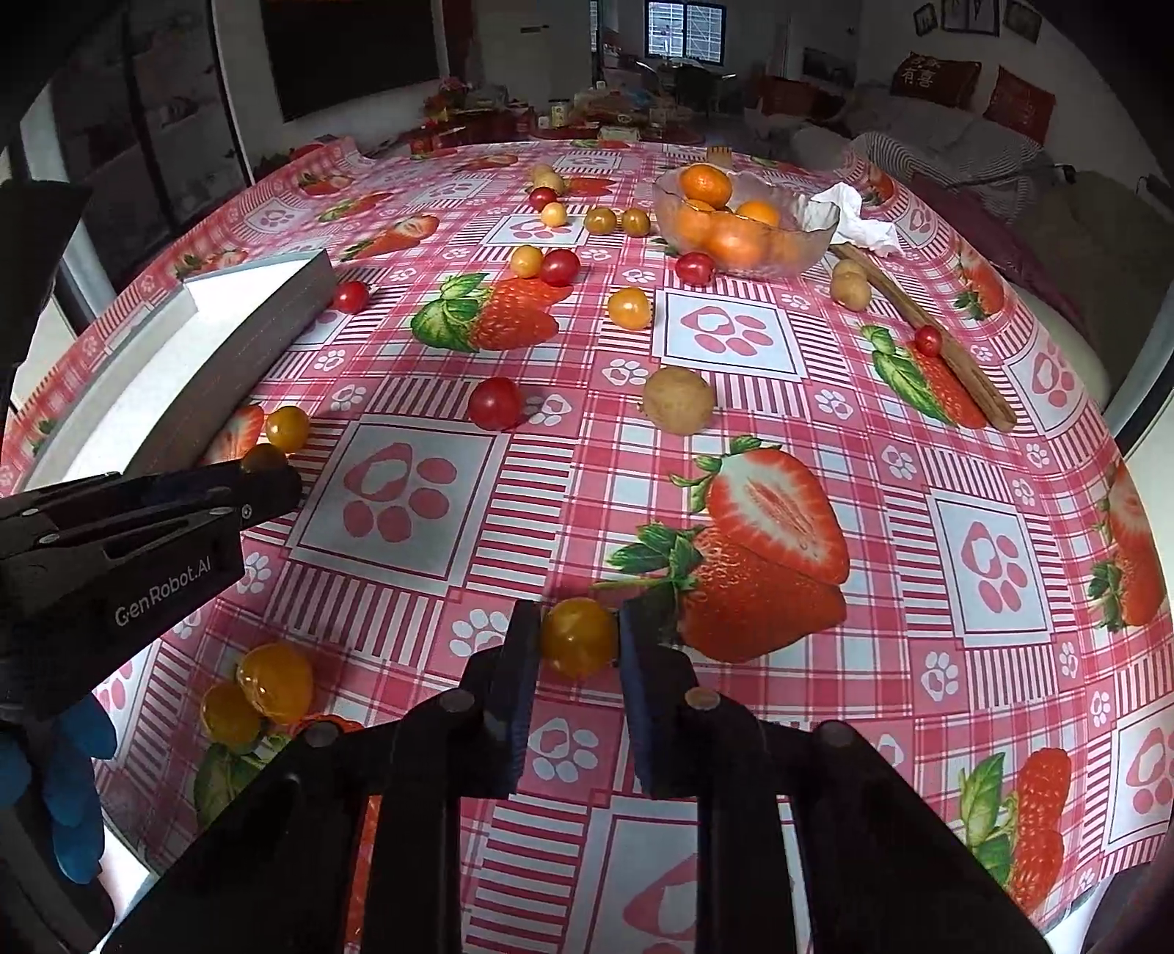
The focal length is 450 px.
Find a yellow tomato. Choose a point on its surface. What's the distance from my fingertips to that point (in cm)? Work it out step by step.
Where the fingertips would meet: at (578, 626), depth: about 12.9 cm
Yellow tomato: at (578, 635), depth: about 11.1 cm
Forward = object depth - fingertip depth = 11.1 - 12.9 = -1.8 cm
Right of the fingertips: about 0.0 cm
Down from the fingertips: about -0.2 cm
Total distance = sqrt(forward^2 + right^2 + down^2) = sqrt((-1.8)^2 + 0.0^2 + (-0.2)^2) = 1.8 cm
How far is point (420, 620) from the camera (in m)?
0.130
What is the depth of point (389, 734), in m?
0.072
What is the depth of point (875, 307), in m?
0.233
